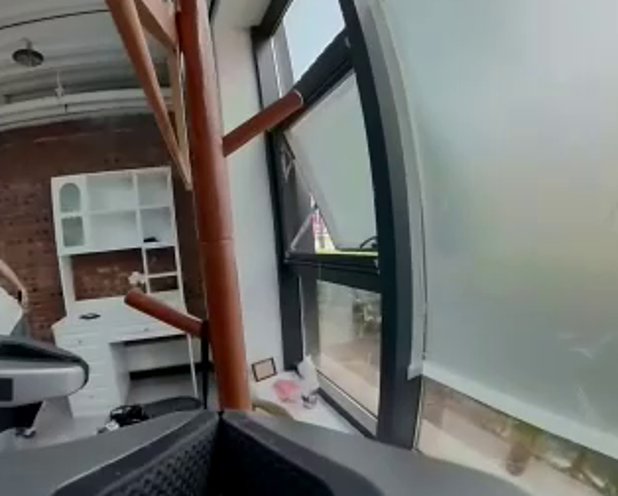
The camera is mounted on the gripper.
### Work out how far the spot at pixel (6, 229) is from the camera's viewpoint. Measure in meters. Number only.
1.76

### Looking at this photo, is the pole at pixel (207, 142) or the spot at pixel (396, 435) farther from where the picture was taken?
spot at pixel (396, 435)

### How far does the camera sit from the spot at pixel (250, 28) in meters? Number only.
1.70

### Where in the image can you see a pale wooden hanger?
not in view

